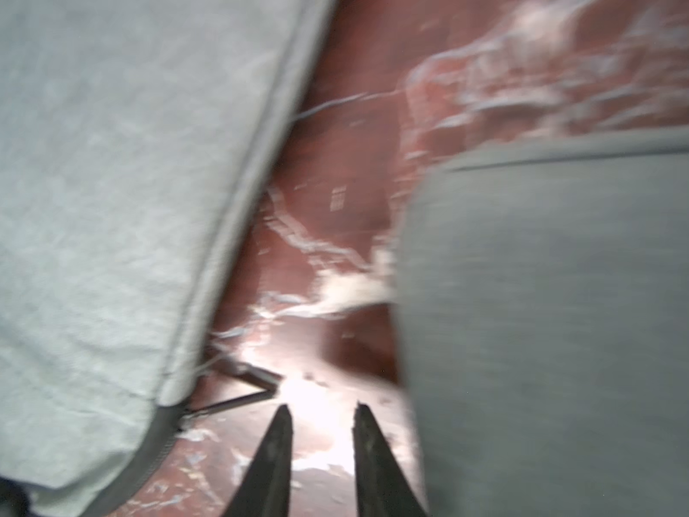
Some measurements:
Where's the grey cloth seen at x=103, y=117 relative to you, gripper frame, all three ways (millimetres)? A rough figure will do. Use signs: + is right and up and forward.
Answer: [-67, 83, 33]
